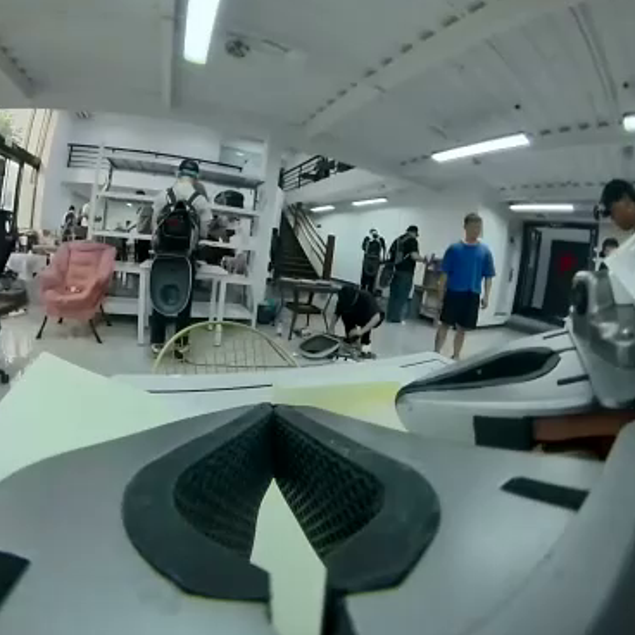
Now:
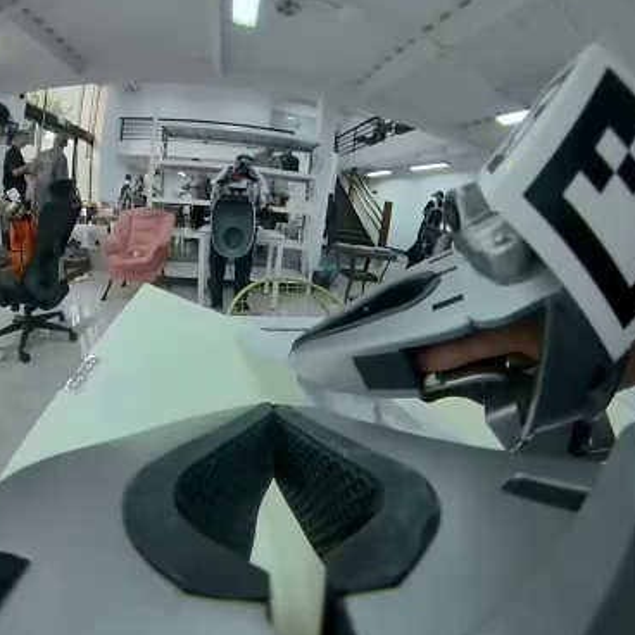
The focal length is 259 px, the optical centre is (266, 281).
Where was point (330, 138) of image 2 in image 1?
[275, 175]
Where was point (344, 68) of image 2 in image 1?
[289, 108]
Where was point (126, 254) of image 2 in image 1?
[63, 289]
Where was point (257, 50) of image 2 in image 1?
[207, 87]
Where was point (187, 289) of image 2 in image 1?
[127, 325]
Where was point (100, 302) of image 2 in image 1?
[35, 341]
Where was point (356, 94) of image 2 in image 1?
[300, 133]
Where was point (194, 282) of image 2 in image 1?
[134, 318]
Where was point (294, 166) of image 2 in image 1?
[238, 202]
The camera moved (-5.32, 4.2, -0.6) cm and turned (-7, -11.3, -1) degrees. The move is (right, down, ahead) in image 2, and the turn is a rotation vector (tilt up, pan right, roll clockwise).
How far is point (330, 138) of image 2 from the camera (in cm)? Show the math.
Match in image 1: (275, 175)
Lens distortion: too large to triangulate
Estimated depth ≈ 309.6 cm
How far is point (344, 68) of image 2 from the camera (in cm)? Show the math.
Match in image 1: (289, 108)
Lens distortion: too large to triangulate
Estimated depth ≈ 254.9 cm
